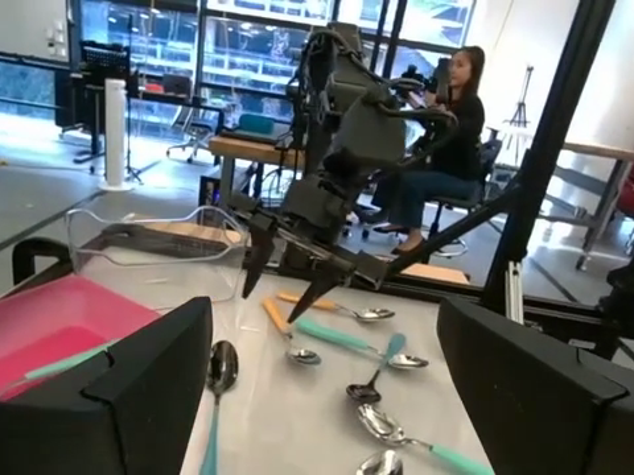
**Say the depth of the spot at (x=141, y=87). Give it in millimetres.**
3612 millimetres

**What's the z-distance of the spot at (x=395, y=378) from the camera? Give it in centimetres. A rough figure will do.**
56 centimetres

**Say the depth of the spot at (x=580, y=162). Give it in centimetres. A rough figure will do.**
370 centimetres

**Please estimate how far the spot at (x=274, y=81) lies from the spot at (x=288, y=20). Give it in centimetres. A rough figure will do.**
57 centimetres

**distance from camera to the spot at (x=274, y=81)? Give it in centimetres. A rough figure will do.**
425 centimetres

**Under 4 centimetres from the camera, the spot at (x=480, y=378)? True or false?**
false

